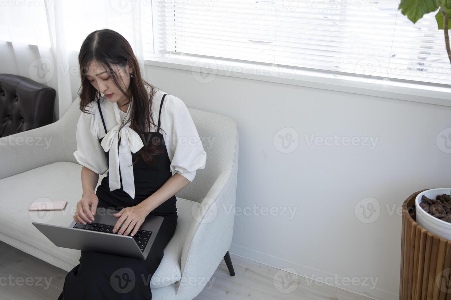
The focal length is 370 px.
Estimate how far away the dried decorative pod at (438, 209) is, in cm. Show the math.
Edges: (429, 209), (445, 209)
Real size across the view ~ 5.1 cm
Size in the image = 445 - 429 = 16 px
Depth = focal length * real size / size in the image = 370 * 5.1 / 16 = 117.9 cm
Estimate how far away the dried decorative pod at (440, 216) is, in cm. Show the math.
Edges: (432, 216), (447, 216)
Real size across the view ~ 4.7 cm
Size in the image = 447 - 432 = 15 px
Depth = focal length * real size / size in the image = 370 * 4.7 / 15 = 115.9 cm
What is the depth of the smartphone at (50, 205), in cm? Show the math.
Edges: (29, 206), (66, 205)
Real size across the view ~ 16.6 cm
Size in the image = sqrt((66 - 29)**2 + (206 - 205)**2) = 37 px
Depth = focal length * real size / size in the image = 370 * 16.6 / 37 = 166.0 cm
